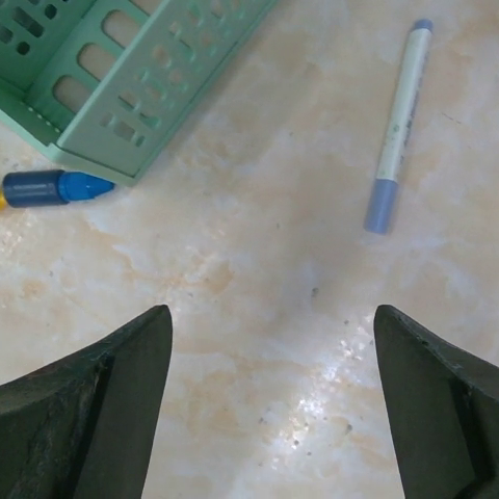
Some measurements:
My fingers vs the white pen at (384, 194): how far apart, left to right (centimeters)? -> right 6.0 centimeters
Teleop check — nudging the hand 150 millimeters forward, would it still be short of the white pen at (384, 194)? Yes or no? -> no
